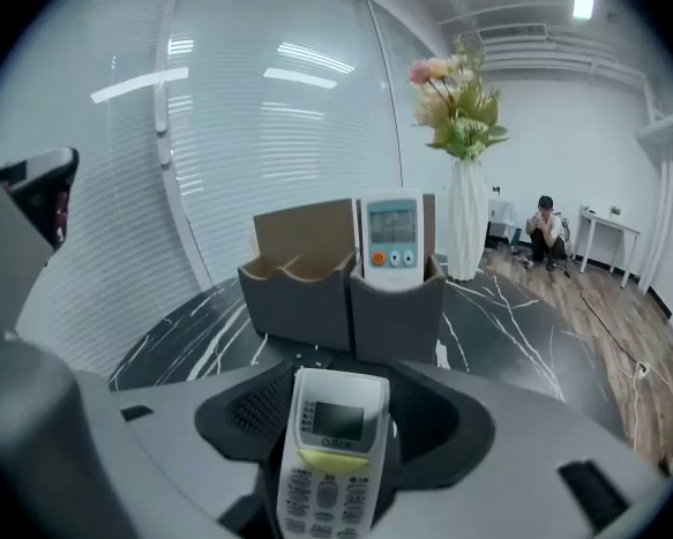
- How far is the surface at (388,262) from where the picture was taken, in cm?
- 16.4 centimeters
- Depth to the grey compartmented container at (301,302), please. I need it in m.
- 0.200 meters
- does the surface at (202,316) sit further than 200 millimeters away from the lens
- yes
